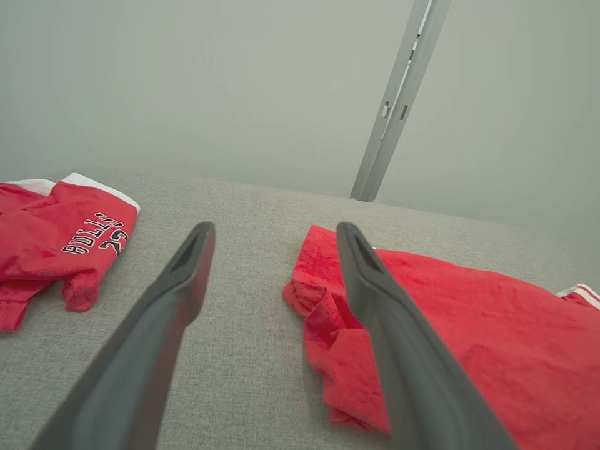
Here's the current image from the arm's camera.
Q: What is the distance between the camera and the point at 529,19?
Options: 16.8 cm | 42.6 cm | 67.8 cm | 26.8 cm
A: 67.8 cm
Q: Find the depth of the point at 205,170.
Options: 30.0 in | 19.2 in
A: 30.0 in
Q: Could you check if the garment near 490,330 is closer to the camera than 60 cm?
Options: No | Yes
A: Yes
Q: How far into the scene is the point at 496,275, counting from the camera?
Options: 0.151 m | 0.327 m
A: 0.327 m
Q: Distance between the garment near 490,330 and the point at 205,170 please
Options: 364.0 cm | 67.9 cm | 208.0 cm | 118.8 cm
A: 67.9 cm
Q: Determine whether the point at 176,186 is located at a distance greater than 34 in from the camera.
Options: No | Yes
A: No
